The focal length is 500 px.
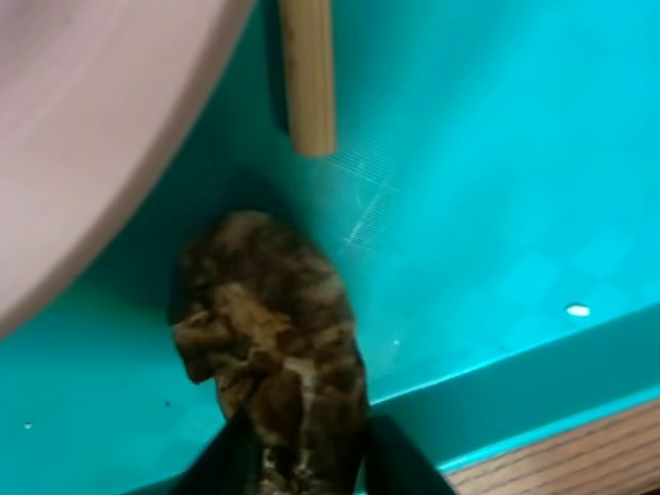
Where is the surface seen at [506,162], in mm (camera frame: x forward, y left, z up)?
(95, -33, 16)

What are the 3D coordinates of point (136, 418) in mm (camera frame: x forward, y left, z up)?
(111, 44, -39)

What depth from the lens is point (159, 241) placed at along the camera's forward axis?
8.9cm

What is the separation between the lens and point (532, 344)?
0.12 m

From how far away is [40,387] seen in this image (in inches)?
3.96

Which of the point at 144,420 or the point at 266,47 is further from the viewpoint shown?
the point at 144,420

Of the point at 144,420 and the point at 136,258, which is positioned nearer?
the point at 136,258

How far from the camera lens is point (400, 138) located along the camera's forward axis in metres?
0.09

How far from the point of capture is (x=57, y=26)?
2.67 inches

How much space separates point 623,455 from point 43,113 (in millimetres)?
193

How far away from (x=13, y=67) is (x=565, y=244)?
0.350 feet

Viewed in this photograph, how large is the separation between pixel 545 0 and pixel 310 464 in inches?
3.28

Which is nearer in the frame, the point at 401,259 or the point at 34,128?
the point at 34,128

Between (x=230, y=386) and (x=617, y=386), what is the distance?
93 mm

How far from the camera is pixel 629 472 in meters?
0.18

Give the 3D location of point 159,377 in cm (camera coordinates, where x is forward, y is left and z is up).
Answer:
(10.6, 3.7, -2.8)

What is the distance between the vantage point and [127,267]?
0.09 metres

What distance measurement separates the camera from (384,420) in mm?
87

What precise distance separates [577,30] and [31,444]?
0.448ft

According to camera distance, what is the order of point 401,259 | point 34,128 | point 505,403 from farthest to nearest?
point 505,403
point 401,259
point 34,128

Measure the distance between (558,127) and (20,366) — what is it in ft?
0.37

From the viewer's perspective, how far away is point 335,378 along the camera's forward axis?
8.1cm

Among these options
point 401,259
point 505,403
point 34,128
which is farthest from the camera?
point 505,403
